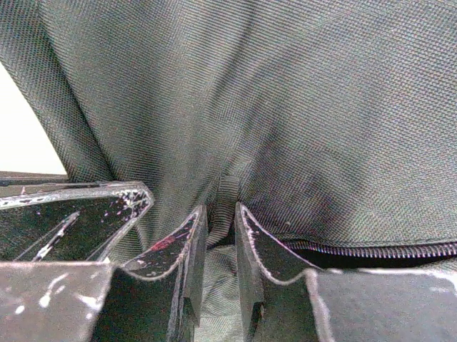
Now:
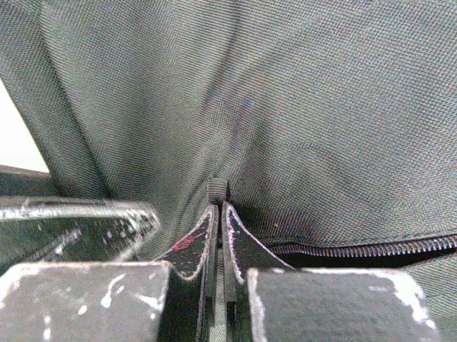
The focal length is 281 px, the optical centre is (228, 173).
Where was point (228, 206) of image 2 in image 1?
moved
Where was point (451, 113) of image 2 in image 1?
out of view
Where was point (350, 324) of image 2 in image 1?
on the gripper
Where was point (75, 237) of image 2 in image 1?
moved
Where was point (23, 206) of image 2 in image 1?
moved
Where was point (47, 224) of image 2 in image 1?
moved
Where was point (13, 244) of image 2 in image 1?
moved
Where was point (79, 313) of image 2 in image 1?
on the gripper
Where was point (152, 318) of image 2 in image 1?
on the gripper
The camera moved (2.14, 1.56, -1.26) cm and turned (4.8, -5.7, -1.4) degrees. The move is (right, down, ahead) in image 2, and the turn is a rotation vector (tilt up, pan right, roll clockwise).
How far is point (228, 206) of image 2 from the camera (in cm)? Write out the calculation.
Match in image 1: it moved, so can't triangulate
Depth ≈ 13.8 cm
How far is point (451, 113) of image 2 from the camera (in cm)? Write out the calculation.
Match in image 1: out of view, so can't triangulate
Depth ≈ 11.6 cm
